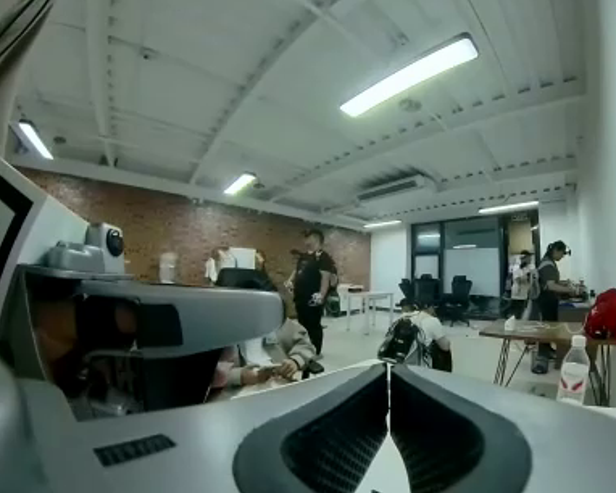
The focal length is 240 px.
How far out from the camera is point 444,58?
1136mm

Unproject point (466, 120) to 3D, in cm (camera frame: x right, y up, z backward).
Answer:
(153.1, 133.9, -194.9)

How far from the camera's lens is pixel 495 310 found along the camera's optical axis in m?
3.386

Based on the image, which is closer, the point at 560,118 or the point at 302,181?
the point at 560,118

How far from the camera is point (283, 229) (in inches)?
191.35

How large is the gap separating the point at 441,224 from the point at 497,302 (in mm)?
1787

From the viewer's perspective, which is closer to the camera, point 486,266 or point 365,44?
point 365,44

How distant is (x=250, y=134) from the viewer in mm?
3051

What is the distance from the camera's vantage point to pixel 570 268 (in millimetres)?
2273

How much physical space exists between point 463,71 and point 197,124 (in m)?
3.008

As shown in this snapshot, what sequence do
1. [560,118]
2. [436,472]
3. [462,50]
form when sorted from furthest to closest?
[560,118] → [462,50] → [436,472]

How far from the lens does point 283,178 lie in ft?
13.813

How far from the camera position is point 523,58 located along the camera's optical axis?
113.1 centimetres

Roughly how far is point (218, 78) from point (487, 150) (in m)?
3.218

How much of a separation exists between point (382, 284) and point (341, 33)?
11.430 feet

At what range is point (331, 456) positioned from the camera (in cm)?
6.8

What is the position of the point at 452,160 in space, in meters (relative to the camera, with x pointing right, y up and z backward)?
(1.970, 1.265, -2.910)

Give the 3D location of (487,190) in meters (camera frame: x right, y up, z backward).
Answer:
(2.950, 0.983, -3.274)

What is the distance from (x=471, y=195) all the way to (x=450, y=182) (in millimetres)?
504

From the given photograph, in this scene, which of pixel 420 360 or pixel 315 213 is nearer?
pixel 420 360

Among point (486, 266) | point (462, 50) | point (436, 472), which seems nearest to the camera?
point (436, 472)

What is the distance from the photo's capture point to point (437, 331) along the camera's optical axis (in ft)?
5.831

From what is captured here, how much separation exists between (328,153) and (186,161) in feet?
7.690
